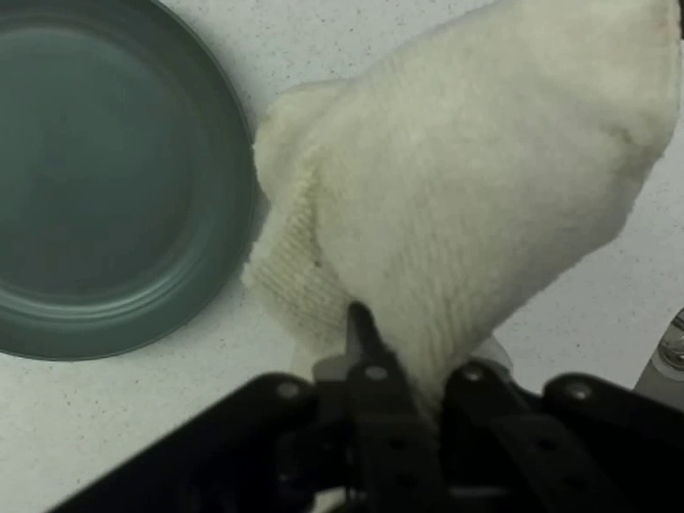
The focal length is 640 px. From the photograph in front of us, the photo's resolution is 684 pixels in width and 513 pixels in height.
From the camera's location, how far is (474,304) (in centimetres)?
14.7

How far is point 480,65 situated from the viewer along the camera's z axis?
0.145m

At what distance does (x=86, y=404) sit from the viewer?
47.5cm

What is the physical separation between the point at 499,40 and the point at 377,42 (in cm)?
26.7

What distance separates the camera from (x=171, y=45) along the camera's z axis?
368 mm

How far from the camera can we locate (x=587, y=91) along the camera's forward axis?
14.5 centimetres

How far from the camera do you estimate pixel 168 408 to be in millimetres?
489

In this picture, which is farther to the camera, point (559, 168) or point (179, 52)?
point (179, 52)

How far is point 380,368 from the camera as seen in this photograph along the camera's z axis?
131mm

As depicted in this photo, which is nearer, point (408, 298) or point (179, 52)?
point (408, 298)

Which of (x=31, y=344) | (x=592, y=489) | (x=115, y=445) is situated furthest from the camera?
(x=115, y=445)

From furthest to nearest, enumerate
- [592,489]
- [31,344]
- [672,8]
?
[31,344]
[672,8]
[592,489]

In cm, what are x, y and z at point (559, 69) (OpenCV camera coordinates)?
(4.6, -4.0, 14.4)

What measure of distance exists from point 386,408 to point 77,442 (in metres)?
0.447

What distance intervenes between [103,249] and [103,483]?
353 millimetres

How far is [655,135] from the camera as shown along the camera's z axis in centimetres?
14.8

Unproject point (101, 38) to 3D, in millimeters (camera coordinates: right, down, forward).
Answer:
(-142, -129, 366)

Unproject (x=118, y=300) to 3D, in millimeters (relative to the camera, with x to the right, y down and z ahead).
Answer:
(-156, 31, 432)

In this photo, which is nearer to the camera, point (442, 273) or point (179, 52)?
point (442, 273)

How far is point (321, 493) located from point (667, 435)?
0.062 m

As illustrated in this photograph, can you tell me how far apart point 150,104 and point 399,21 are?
160mm

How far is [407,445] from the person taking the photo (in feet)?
0.325

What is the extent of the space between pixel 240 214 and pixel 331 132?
0.868 feet
